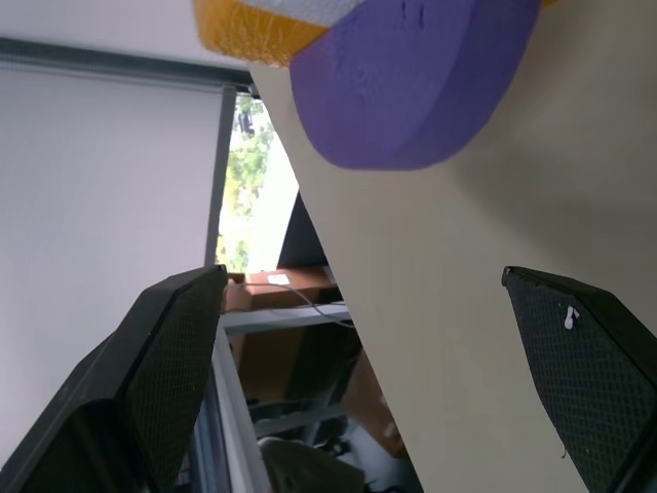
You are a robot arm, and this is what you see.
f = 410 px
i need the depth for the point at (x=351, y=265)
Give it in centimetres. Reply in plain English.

It's 26.4 centimeters away.

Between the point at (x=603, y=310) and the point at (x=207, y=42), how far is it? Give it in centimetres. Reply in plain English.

About 17.0 centimeters apart.

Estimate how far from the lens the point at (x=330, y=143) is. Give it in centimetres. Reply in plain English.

About 16.9 centimeters from the camera.

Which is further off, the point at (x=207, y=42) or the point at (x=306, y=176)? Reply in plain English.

The point at (x=306, y=176) is the farther one.

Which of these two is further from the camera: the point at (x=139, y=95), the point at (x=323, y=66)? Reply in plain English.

The point at (x=139, y=95) is deeper.

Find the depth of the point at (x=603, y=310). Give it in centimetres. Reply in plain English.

Close to 7.0 centimeters.

